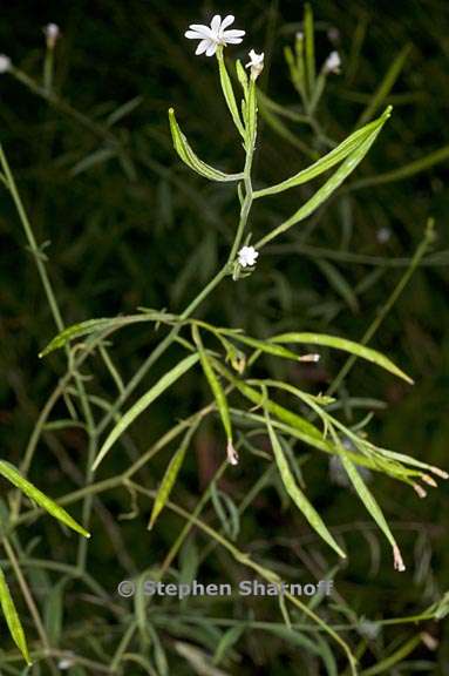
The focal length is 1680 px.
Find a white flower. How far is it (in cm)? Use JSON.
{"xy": [213, 34], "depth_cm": 23.6}
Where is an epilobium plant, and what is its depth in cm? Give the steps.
Pixel: (272, 344)
Opposite edges: (216, 20), (342, 555)
Apparent size = √((342 − 216)² + (555 − 20)²) = 550 px
Real size ≈ 8.9 cm
Distance = focal length × real size ÷ apparent size = 1680 × 8.9 ÷ 550 = 27.2 cm
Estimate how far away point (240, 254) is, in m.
0.25
